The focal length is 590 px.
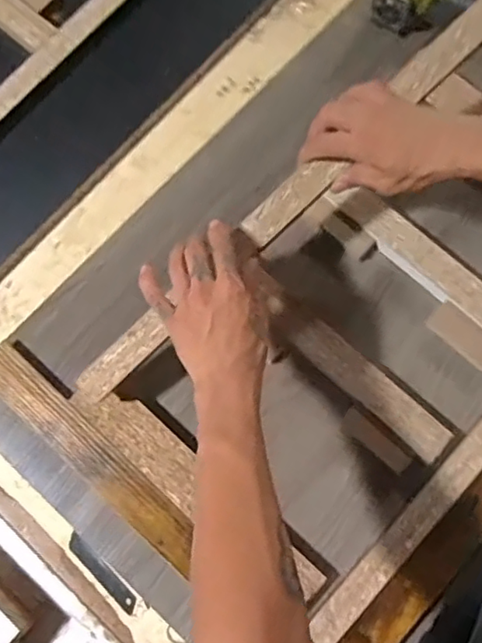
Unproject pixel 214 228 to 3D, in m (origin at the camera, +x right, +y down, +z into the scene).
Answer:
(-0.024, -0.081, 0.551)

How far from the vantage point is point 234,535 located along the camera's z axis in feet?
1.252

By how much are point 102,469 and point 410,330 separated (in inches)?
14.23

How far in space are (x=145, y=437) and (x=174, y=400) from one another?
0.052 meters

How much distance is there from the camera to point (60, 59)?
721 millimetres

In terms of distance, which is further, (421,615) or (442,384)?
(442,384)

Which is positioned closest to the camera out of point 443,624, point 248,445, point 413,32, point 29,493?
point 248,445

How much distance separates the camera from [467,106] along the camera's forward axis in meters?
0.699

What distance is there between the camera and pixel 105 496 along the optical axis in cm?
59.1

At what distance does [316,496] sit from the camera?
0.607m

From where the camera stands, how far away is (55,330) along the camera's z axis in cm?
66.8

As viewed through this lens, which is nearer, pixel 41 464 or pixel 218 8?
pixel 41 464

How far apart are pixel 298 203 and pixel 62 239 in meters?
0.289

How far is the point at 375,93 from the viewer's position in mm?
561

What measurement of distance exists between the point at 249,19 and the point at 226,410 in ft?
1.813

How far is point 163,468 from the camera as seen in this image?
1.936 feet

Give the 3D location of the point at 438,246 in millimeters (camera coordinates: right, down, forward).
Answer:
(215, -77, 653)

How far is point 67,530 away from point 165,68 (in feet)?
1.896

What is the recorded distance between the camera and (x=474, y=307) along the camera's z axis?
63.1 cm

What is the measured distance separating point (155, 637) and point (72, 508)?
157mm

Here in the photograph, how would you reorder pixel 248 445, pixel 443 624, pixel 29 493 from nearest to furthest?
pixel 248 445 < pixel 443 624 < pixel 29 493

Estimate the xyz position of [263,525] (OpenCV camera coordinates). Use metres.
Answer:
(0.016, 0.140, 0.391)

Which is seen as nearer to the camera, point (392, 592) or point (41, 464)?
point (392, 592)
